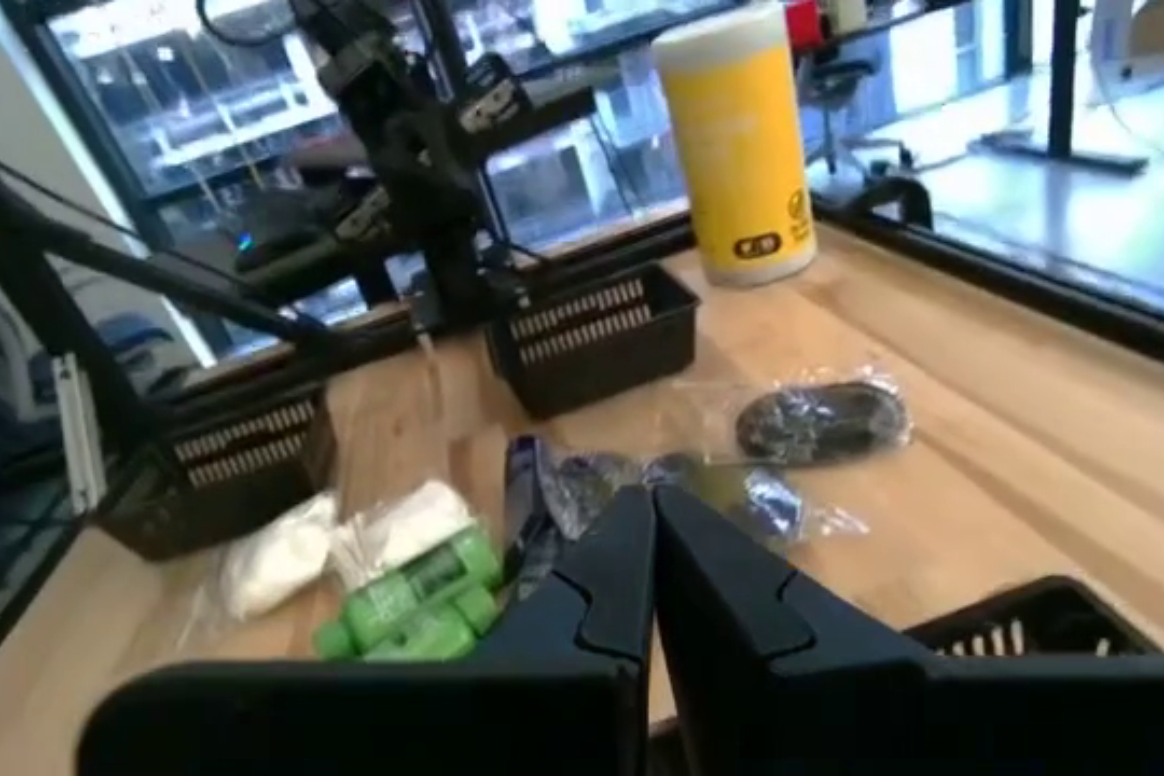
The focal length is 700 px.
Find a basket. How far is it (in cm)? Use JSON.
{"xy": [596, 354], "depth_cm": 49.9}
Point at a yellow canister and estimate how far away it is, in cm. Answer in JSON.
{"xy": [721, 57], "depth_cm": 53.5}
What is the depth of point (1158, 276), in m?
2.06
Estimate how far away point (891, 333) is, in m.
0.49
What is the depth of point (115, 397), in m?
0.69
